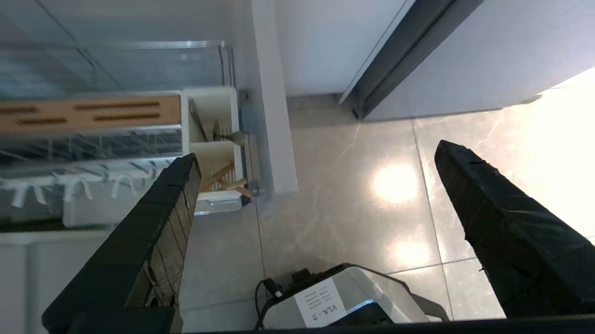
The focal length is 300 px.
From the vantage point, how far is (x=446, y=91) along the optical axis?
34.12 inches

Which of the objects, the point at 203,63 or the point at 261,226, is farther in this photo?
the point at 261,226

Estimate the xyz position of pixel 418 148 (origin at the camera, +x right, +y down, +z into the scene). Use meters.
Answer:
(0.426, -0.084, 1.056)

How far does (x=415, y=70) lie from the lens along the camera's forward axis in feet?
2.301

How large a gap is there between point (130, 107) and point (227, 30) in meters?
0.253

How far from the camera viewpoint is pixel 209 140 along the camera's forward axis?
54.3 cm

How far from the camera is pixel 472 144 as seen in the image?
3.558 ft

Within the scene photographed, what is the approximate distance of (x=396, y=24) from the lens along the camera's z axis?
64.2 cm

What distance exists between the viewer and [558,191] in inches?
43.06

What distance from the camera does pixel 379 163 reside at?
1030mm

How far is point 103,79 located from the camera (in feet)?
2.165

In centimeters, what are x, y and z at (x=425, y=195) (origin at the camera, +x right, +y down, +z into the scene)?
(44.2, 8.1, 103.5)

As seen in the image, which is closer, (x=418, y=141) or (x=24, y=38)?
(x=24, y=38)

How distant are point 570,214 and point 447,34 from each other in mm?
973

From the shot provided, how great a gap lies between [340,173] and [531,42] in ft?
1.927

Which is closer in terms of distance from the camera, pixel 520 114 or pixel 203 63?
pixel 203 63

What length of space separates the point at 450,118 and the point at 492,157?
0.681 ft

